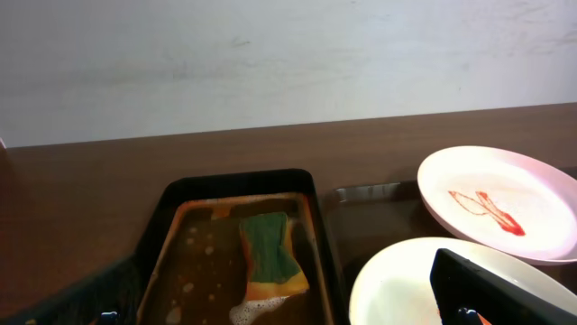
Query: Can you tell if the spot at x=327, y=106 is more than 30 centimeters away from the camera? Answer yes or no.
Result: yes
Query: I need to know which is nearer the camera, the spot at x=352, y=58 or the spot at x=416, y=242.
Result: Of the spot at x=352, y=58 and the spot at x=416, y=242, the shallower in depth is the spot at x=416, y=242.
Query: what is distance of the spot at x=297, y=82 to the camera
Report lengths in cm.
Result: The range from the camera to the spot at x=297, y=82 is 59.0 centimeters.
Query: How far is the spot at x=277, y=45 from me, looking through this camera? Report lengths in cm.
Result: The estimated depth of the spot at x=277, y=45 from the camera is 55.3 centimeters.
